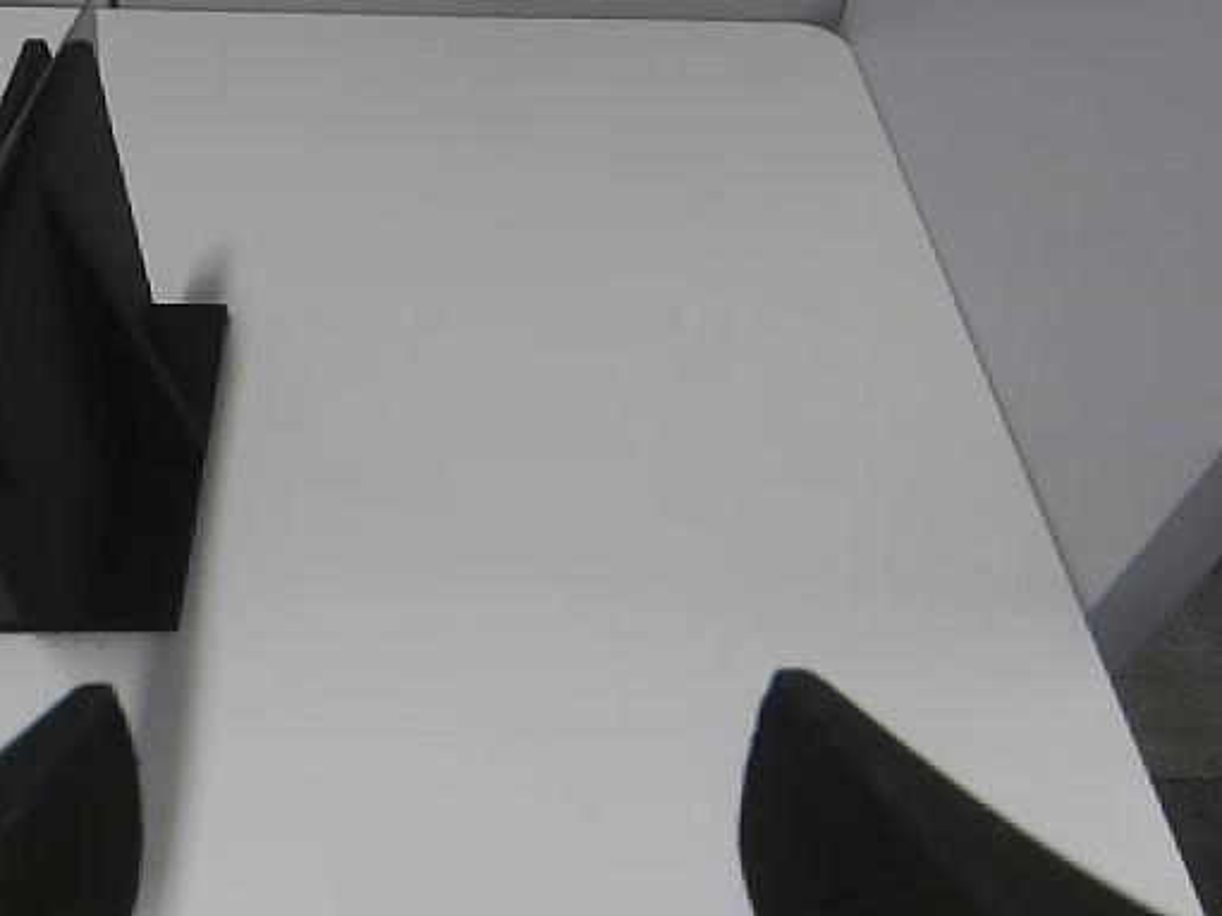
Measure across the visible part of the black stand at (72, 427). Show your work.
Actual span: about 16.8 cm
Opposite edges: (45, 629), (112, 141)
Apparent span = sqrt((112 - 45)^2 + (629 - 141)^2) = 493 px
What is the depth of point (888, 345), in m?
0.472
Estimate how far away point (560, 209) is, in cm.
51.9
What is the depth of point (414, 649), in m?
0.378
